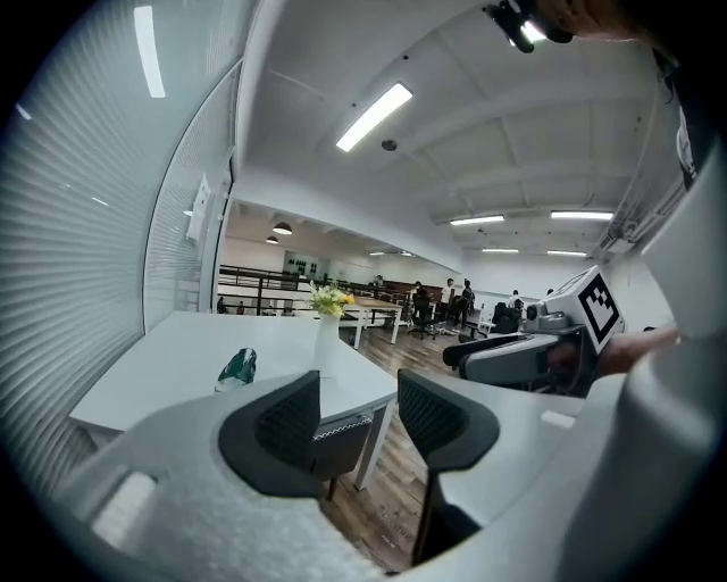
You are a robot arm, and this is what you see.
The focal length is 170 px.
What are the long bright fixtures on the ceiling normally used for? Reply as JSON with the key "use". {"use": "lighting the room"}
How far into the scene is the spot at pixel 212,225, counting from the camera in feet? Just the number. 5.3
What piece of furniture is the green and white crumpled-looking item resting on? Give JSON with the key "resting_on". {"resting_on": "a white table"}
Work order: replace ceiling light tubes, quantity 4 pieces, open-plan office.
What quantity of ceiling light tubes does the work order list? The work order lists 4 pieces.
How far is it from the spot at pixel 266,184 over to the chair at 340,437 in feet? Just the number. 11.2
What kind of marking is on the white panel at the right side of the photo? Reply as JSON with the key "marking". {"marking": "a black and white square marker pattern"}
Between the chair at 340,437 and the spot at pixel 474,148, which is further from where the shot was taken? spot at pixel 474,148
